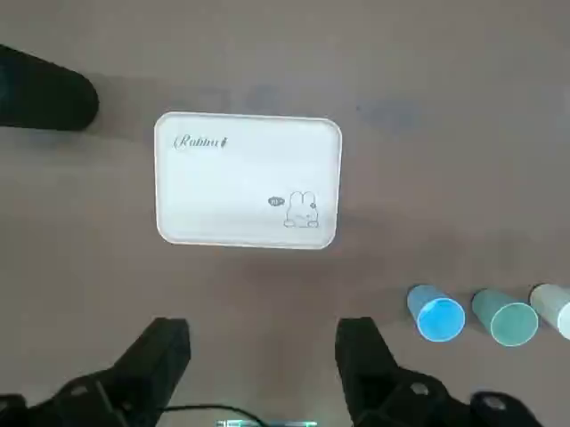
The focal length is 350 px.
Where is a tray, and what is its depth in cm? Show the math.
Location: (248, 178)
Edges: (155, 177), (339, 185)
Size in pixels = √((339 − 155)² + (185 − 177)²) = 184 px
True size ≈ 31.3 cm
Depth = focal length × true size ÷ size in pixels = 350 × 31.3 ÷ 184 = 59.5 cm
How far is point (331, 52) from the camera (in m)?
0.546
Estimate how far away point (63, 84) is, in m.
0.469
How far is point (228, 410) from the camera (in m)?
0.678
